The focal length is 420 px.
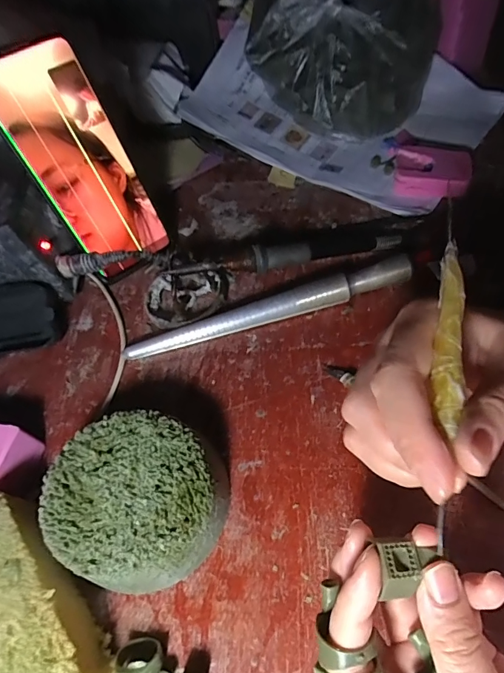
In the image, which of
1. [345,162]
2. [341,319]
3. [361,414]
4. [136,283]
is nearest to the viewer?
[361,414]

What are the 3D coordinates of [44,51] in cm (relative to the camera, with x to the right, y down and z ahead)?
(-13.2, -18.1, 32.9)

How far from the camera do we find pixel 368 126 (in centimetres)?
45.4

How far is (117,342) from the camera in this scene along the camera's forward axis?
371 millimetres

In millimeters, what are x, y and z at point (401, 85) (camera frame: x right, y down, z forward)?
(146, -234, 431)

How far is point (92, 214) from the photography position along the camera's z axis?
0.380 metres

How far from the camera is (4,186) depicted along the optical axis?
357 mm

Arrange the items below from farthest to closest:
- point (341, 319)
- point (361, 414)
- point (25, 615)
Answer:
point (341, 319) → point (25, 615) → point (361, 414)

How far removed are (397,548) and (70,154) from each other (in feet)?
1.155

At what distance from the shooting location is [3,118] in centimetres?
33.2

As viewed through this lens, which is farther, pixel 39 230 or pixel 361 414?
pixel 39 230

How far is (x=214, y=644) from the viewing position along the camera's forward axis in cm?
22.7

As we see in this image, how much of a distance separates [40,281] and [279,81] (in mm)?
293

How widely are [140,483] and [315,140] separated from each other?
387 millimetres

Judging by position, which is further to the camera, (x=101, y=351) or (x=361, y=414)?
(x=101, y=351)

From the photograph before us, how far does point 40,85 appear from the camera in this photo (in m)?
0.334

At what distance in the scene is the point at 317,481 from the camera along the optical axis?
27.4 cm

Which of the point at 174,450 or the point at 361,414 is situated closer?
the point at 361,414

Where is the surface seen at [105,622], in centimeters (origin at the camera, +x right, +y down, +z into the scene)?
(-8.9, 17.6, 24.4)

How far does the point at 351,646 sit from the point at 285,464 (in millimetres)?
146

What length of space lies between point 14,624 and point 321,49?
488 millimetres

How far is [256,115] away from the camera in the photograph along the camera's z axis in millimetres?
496

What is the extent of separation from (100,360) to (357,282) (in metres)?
0.220
